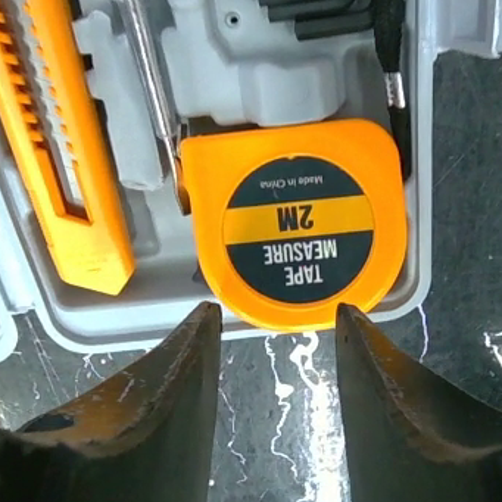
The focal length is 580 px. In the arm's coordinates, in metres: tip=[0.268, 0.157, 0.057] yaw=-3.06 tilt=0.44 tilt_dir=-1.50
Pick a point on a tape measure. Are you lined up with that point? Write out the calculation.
Tape measure: pixel (299, 205)
Where the gripper would land: (280, 300)
Error right in the picture ≈ 0.005 m
Error up in the picture ≈ 0.026 m
Picture right, in the arm's axes = (cos(yaw), sin(yaw)) = (cos(-3.06), sin(-3.06)) = (-0.997, -0.082)
Picture up, in the arm's axes = (-sin(yaw), cos(yaw)) = (0.082, -0.997)
Move = error right * picture right + error up * picture up = 0.005 * (-0.997, -0.082) + 0.026 * (0.082, -0.997) = (-0.003, -0.026) m
Target = tip + move = (0.268, 0.157) + (-0.003, -0.026) = (0.265, 0.131) m
Distance to move = sqrt((-0.003)^2 + (-0.026)^2) = 0.026 m
Lined up (within 0.02 m)? 0.026 >= 0.02, so no
